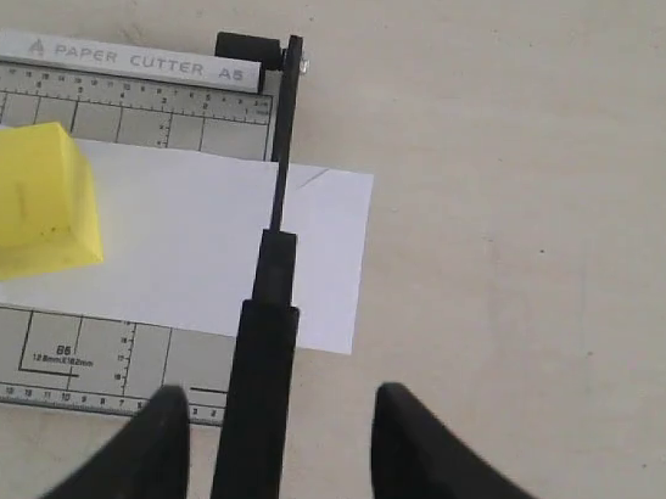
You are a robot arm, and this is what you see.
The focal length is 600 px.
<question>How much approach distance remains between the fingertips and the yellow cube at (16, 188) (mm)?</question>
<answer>184 mm.</answer>
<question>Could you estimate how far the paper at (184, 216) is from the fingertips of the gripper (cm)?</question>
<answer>24.5 cm.</answer>
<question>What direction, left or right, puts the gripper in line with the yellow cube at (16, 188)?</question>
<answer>Left.</answer>
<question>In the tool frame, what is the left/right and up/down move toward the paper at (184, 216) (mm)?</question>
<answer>55 mm left; 23 mm down.</answer>
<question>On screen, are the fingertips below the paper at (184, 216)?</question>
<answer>Yes.</answer>
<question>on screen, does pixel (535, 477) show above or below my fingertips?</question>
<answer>Below.</answer>
